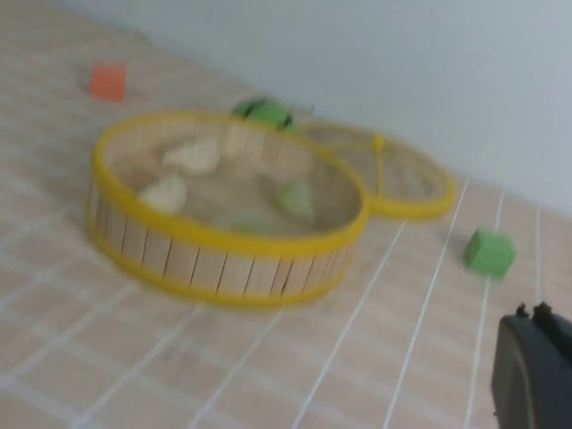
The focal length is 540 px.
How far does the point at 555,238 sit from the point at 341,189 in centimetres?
32.8

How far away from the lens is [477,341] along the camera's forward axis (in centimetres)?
44.5

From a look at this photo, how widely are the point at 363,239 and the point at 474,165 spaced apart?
0.304 metres

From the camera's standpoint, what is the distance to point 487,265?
1.768ft

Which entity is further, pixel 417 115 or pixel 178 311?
pixel 417 115

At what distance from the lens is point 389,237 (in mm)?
564

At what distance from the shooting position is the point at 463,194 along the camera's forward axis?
2.349 ft

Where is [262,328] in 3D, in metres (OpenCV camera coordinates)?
(-0.017, 0.083, 0.396)

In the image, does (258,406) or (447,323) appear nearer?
(258,406)

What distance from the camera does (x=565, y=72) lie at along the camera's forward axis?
675 millimetres

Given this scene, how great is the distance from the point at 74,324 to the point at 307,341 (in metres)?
0.158

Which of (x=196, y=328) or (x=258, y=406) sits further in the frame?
(x=196, y=328)

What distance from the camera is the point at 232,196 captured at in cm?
51.5

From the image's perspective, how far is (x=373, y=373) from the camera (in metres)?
0.382

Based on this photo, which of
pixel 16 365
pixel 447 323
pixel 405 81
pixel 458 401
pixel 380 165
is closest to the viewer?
pixel 16 365

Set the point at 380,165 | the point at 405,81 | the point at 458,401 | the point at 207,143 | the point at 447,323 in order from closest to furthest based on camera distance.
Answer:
1. the point at 458,401
2. the point at 447,323
3. the point at 207,143
4. the point at 380,165
5. the point at 405,81

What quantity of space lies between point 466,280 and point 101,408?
0.359 m

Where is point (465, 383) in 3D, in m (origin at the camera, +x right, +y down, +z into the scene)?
(0.133, 0.126, 0.395)

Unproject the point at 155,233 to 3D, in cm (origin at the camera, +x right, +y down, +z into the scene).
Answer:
(-8.9, 1.3, 37.9)

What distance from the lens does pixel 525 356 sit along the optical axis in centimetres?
8.8

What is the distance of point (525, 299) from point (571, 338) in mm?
473

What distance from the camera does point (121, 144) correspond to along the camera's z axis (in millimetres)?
477

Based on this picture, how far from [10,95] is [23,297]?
35.0 cm
